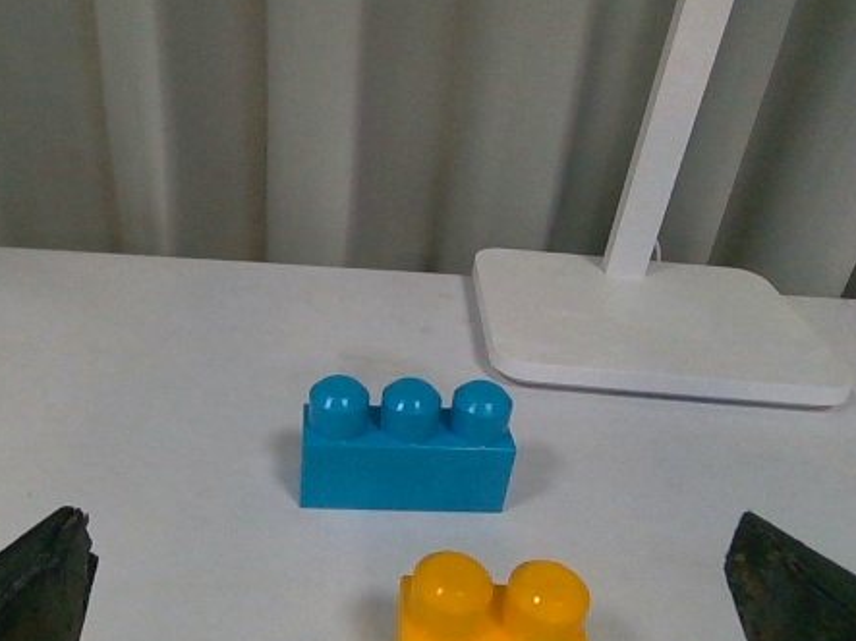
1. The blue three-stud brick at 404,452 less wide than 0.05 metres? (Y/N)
N.
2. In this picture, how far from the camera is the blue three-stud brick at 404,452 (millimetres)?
Around 339 millimetres.
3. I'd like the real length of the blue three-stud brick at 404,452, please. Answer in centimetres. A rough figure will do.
Around 9 centimetres.
